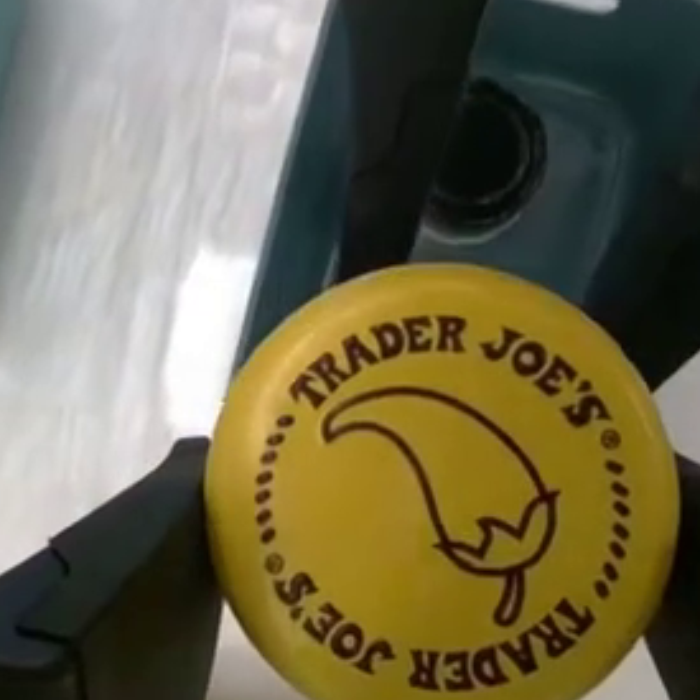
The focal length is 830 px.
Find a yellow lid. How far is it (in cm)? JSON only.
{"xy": [444, 497], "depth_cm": 7.9}
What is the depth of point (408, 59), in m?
0.10
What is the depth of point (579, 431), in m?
0.08
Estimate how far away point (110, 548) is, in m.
0.07
